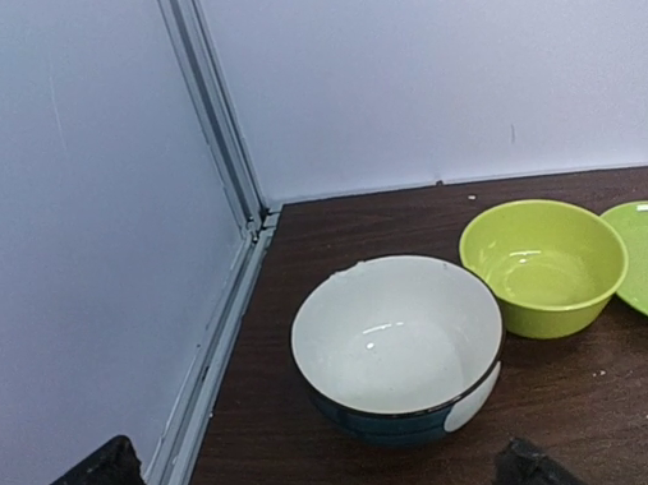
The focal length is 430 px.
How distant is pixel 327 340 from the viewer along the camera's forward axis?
0.796 ft

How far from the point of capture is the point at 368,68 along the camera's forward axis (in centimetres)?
41.5

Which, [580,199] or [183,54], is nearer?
[580,199]

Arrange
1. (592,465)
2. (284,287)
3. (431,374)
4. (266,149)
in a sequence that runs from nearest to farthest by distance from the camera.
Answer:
(592,465)
(431,374)
(284,287)
(266,149)

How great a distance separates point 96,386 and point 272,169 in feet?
1.051

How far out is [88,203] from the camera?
0.860 feet

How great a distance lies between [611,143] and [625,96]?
0.059 m

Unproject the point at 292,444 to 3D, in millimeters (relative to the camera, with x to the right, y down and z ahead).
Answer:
(-19, 120, 237)

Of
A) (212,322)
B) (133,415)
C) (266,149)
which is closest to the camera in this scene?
(133,415)

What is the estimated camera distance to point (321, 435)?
23.8 centimetres

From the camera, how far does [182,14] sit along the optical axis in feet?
1.237

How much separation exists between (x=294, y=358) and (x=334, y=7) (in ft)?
1.107

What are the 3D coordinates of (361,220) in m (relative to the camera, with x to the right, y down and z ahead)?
(0.036, -0.022, 0.418)

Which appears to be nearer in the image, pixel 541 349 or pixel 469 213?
pixel 541 349

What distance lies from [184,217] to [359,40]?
0.804 ft

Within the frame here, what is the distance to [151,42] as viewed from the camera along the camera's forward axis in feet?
1.142

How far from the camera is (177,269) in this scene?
363 millimetres

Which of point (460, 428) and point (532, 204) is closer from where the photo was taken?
point (460, 428)

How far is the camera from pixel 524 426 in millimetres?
210

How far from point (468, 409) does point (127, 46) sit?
362 mm

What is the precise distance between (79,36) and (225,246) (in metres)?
0.268

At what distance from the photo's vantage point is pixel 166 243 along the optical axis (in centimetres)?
35.3

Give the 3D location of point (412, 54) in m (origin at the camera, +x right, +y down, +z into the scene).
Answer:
(0.089, -0.190, 0.400)
